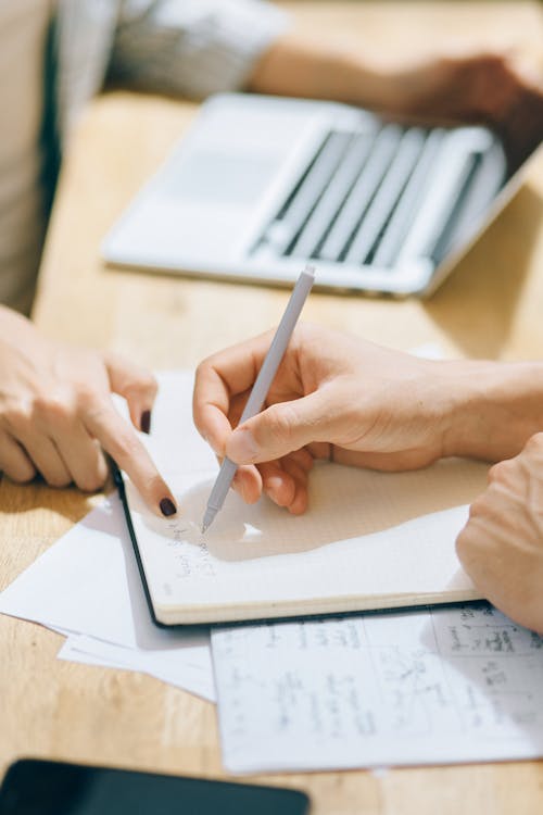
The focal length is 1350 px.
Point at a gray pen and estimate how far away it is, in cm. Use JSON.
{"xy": [261, 386], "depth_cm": 62.4}
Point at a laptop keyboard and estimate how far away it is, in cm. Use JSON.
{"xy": [377, 198], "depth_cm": 84.8}
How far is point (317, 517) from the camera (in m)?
0.615
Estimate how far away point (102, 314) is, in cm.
76.4
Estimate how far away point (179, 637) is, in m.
0.572
